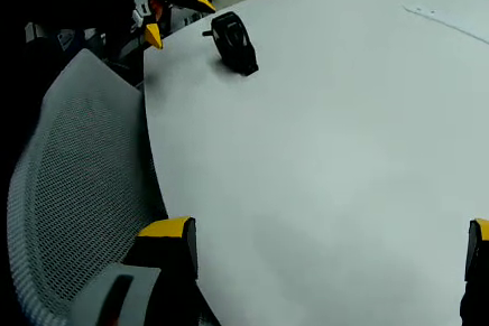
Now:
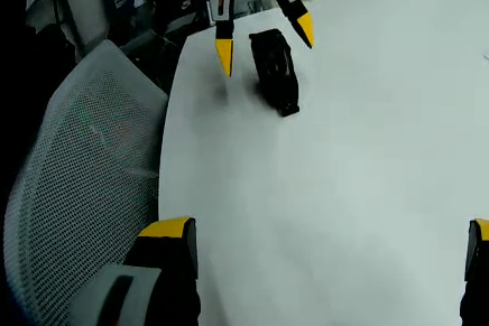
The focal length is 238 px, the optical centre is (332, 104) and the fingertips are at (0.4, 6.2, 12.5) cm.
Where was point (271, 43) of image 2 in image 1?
[228, 19]
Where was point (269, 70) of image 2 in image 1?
[230, 40]
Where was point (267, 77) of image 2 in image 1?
[228, 49]
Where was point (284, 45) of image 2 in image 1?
[238, 20]
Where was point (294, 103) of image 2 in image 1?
[254, 64]
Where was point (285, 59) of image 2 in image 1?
[241, 29]
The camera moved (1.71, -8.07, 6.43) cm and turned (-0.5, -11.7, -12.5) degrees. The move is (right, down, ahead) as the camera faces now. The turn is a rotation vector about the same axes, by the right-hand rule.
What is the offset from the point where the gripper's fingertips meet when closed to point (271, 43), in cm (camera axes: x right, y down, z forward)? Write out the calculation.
In image 1: (228, 19)
Lens distortion: too large to triangulate
Depth ≈ 28.1 cm
Right of the camera ≈ -7.5 cm
Down from the camera ≈ -7.6 cm
From the fingertips = (right, down, depth) - fingertips = (-7.5, -7.6, 28.1) - (0.4, 6.2, 12.5) = (-7.9, -13.8, 15.6) cm
Between the fingers? no
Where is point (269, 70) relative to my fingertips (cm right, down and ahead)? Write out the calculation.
In image 1: (230, 40)
Lens distortion: too large to triangulate
Depth ≈ 27.9 cm
Right of the camera ≈ -7.6 cm
Down from the camera ≈ -4.2 cm
From the fingertips = (right, down, depth) - fingertips = (-7.6, -4.2, 27.9) - (0.4, 6.2, 12.5) = (-8.0, -10.4, 15.4) cm
Between the fingers? no
